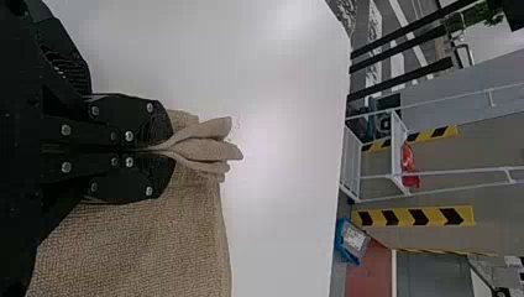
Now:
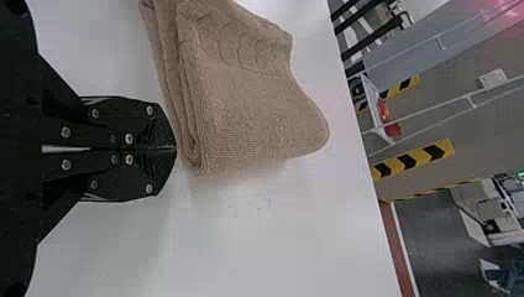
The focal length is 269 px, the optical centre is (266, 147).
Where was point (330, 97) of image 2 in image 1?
[304, 183]
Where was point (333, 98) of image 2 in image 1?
[308, 184]
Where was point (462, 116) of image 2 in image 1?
[495, 188]
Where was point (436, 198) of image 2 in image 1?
[446, 255]
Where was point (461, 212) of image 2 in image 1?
[472, 271]
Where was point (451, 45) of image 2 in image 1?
[502, 104]
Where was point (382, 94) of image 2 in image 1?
[410, 136]
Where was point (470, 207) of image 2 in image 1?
[484, 269]
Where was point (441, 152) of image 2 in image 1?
[459, 219]
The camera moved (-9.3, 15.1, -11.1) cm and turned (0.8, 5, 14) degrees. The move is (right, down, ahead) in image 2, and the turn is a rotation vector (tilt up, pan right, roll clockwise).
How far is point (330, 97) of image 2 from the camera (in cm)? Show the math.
In image 1: (304, 183)
Lens distortion: small
Corrected for the turn = (304, 183) rotated by (-0.8, -5, -14) degrees = (289, 179)
Parallax in y = 179 - 97 = 82 px
Pixels from centre = 179 - 147 = 32 px
Depth = (focal length * move down - pixels from centre * move ahead) / parallax = (269 * 15.1 - 32 * (-11.1)) / 82 = (4061.9 - (-355.2)) / 82 = 4417.1 / 82 = 53.9 cm
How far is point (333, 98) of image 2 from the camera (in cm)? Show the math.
In image 1: (308, 184)
Lens distortion: small
Corrected for the turn = (308, 184) rotated by (-0.8, -5, -14) degrees = (293, 179)
Parallax in y = 179 - 98 = 81 px
Pixels from centre = 179 - 147 = 32 px
Depth = (focal length * move down - pixels from centre * move ahead) / parallax = (269 * 15.1 - 32 * (-11.1)) / 81 = (4061.9 - (-355.2)) / 81 = 4417.1 / 81 = 54.5 cm
